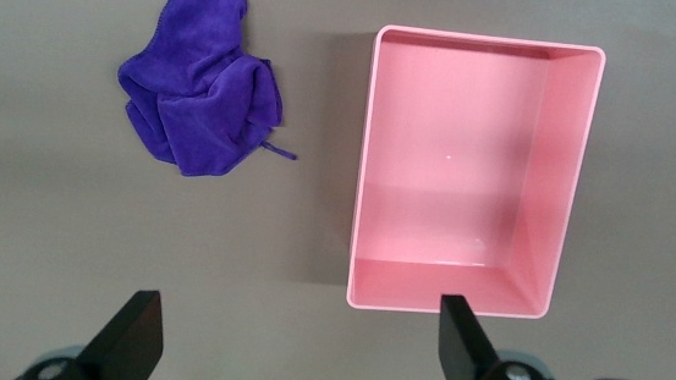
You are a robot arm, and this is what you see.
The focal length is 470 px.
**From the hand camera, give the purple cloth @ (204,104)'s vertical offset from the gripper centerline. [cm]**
Up 4.7 centimeters.

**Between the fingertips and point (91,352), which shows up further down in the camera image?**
Point (91,352).

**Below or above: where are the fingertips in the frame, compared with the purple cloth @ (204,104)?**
Below.

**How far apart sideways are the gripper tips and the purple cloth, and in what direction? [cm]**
Left 13.6 centimeters.

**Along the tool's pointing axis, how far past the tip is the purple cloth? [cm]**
38.4 centimeters.

